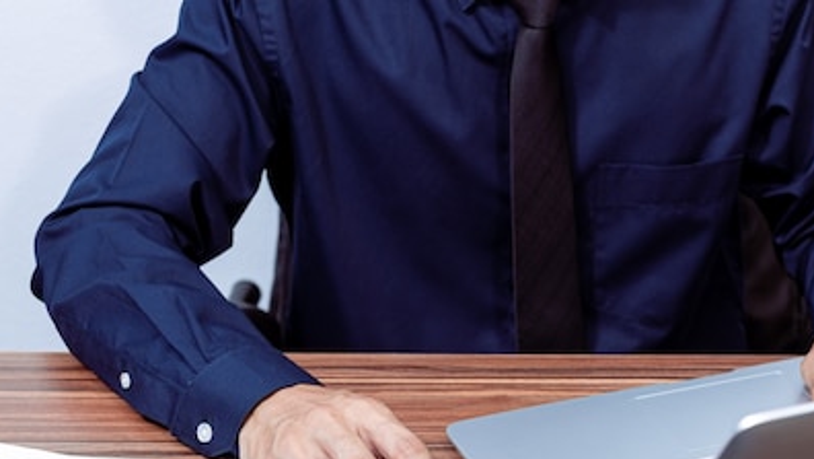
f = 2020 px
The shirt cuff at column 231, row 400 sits 4 feet from the camera.
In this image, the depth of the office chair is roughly 6 feet.
